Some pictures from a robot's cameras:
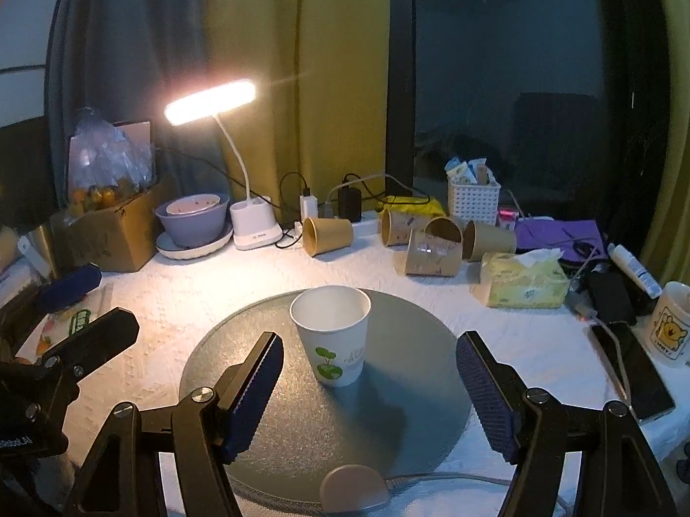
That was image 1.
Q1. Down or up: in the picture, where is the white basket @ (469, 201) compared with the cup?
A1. Up

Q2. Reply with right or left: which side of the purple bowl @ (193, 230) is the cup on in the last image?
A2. Right

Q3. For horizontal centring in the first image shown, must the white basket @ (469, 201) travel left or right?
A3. Left

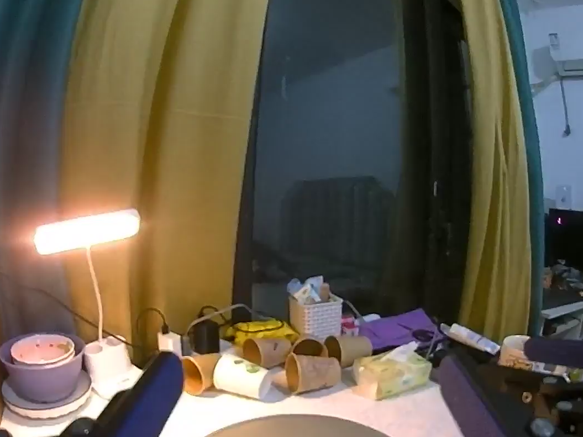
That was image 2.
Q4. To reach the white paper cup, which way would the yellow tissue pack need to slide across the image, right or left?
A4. Left

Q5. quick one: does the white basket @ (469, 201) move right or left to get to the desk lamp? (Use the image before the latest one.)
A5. Left

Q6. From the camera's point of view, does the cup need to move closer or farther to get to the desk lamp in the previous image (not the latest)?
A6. Farther

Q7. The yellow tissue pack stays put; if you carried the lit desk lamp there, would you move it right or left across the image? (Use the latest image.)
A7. Right

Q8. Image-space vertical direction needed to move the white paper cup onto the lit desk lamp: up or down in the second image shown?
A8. Up

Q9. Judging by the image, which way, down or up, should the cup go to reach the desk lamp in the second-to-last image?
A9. Up

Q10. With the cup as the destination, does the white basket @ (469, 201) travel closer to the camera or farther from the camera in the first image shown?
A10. Closer

